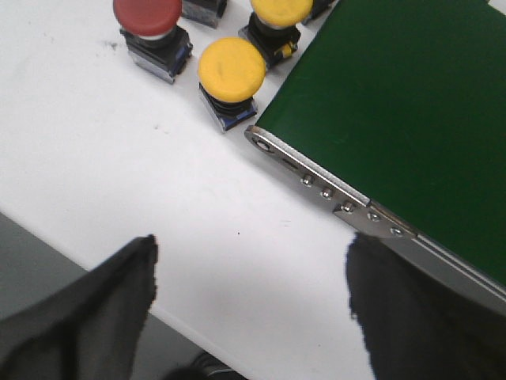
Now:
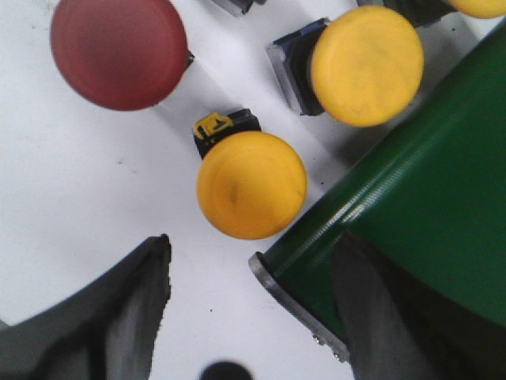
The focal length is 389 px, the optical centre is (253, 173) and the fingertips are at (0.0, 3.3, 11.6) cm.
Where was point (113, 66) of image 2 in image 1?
[143, 7]
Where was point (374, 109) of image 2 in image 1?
[290, 12]
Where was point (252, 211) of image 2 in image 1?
[233, 77]
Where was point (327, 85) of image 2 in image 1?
[259, 3]
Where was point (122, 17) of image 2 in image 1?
out of view
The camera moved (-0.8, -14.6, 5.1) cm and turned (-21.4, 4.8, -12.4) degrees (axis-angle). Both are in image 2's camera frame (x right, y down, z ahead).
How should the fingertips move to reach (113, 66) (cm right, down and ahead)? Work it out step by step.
In image 1: (143, 7)
Lens distortion: small
With the camera's turn undone = (143, 7) rotated by (21.4, -4.8, 12.4) degrees = (138, -253)
Shift in y = -253 - 66 = -319 px
Pixels from centre = -253 - 173 = -426 px
Depth = (focal length * move down - pixels from centre * move ahead) / shift = (389 * (-14.6) - (-426) * 5.1) / (-319) = (-5679.4 - (-2172.6)) / (-319) = -3506.8 / (-319) = 11.0 cm
Right of the camera = (x - centre x) * depth / focal length = (113 - 253) * 11.0 / 389 = -4.0 cm
Down from the camera = (y - centre y) * depth / focal length = (66 - 173) * 11.0 / 389 = -3.0 cm
From the fingertips = (right, down, depth) - fingertips = (-4.0, -3.0, 11.0) - (0.0, 3.3, 11.6) = (-4.0, -6.3, -0.6) cm
Between the fingers? no
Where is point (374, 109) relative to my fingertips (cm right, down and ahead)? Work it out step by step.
In image 1: (290, 12)
Lens distortion: small
With the camera's turn undone = (290, 12) rotated by (21.4, -4.8, 12.4) degrees = (324, -184)
Shift in y = -184 - 109 = -293 px
Pixels from centre = -184 - 173 = -357 px
Depth = (focal length * move down - pixels from centre * move ahead) / shift = (389 * (-14.6) - (-357) * 5.1) / (-293) = (-5679.4 - (-1820.7)) / (-293) = -3858.7 / (-293) = 13.2 cm
Right of the camera = (x - centre x) * depth / focal length = (374 - 253) * 13.2 / 389 = 4.1 cm
Down from the camera = (y - centre y) * depth / focal length = (109 - 173) * 13.2 / 389 = -2.2 cm
From the fingertips = (right, down, depth) - fingertips = (4.1, -2.2, 13.2) - (0.0, 3.3, 11.6) = (4.1, -5.5, 1.6) cm
Between the fingers? no
